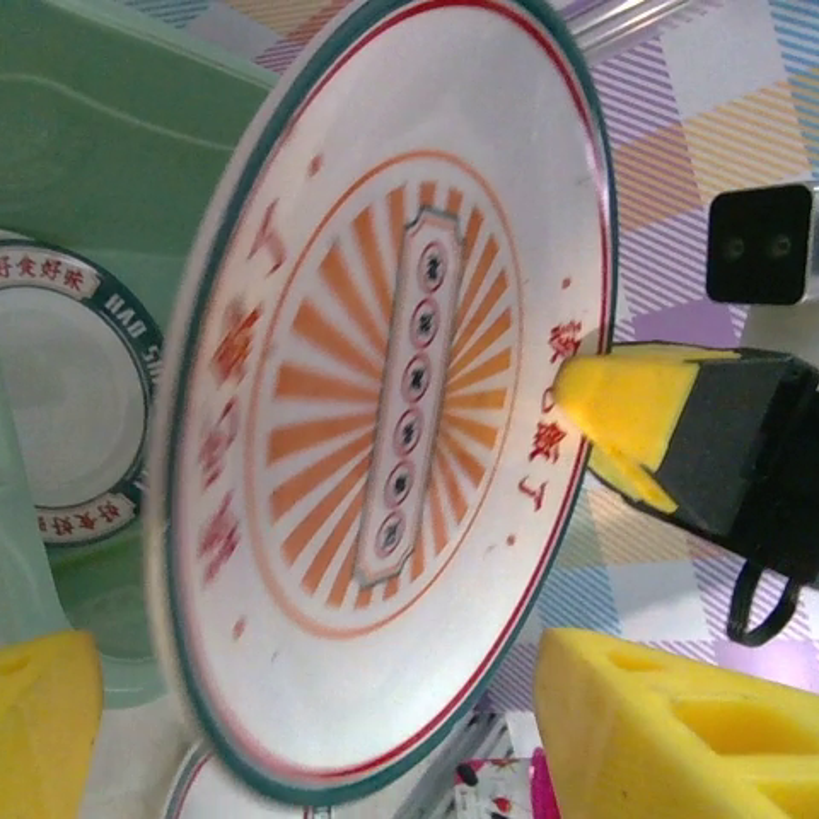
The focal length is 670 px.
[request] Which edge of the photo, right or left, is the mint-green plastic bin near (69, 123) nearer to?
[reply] Left.
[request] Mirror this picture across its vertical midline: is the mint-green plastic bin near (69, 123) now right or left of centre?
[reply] Right.
